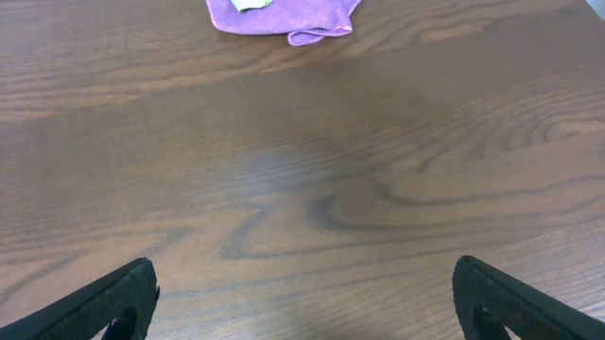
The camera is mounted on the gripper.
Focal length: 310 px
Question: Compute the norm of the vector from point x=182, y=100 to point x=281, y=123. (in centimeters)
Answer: 12.7

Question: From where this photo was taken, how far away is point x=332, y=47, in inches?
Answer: 16.2

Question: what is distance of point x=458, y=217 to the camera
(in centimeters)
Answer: 32.6

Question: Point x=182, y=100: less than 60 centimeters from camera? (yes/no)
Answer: yes

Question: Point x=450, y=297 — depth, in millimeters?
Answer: 295

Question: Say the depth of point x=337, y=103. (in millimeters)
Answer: 379

